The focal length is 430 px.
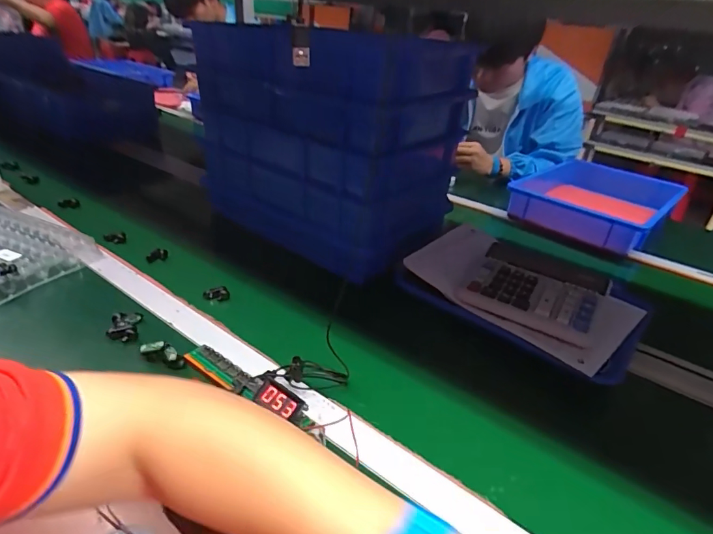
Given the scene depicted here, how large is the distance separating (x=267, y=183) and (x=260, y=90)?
0.508 feet

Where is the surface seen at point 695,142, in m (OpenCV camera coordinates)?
(1.670, -0.614, 2.134)

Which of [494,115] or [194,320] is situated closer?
[194,320]

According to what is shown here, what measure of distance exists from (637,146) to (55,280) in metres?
2.548

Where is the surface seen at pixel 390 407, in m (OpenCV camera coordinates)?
(0.039, 0.165, 0.506)

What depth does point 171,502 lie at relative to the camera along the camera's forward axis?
255 millimetres

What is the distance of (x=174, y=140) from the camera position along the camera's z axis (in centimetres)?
134.1

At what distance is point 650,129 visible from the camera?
7.254 ft

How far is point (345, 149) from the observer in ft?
2.003

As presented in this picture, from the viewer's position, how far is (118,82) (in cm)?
119.1

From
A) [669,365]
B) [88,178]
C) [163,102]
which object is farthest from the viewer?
[163,102]

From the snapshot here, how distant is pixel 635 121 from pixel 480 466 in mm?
2386

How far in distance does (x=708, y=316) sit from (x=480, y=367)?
483 mm

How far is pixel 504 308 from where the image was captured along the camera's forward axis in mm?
611

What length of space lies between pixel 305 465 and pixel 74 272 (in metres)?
0.585

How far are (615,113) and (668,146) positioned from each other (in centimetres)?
30.7

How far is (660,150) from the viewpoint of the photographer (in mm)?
2210

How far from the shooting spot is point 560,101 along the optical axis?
1178 mm

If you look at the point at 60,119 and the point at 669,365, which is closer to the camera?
the point at 669,365

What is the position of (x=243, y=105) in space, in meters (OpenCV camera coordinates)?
(-0.176, -0.252, 0.674)

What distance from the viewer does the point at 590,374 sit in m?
0.523

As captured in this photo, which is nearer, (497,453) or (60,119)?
(497,453)

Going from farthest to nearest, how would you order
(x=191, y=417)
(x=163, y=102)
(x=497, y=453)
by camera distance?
(x=163, y=102)
(x=497, y=453)
(x=191, y=417)
